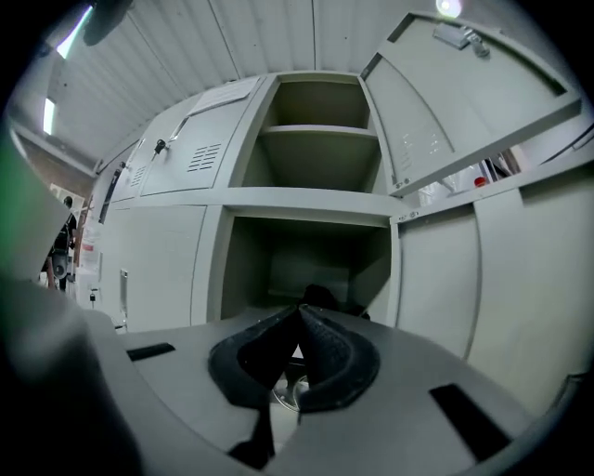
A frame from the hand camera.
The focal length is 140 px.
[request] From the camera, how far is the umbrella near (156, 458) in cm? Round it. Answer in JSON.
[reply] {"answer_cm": null}
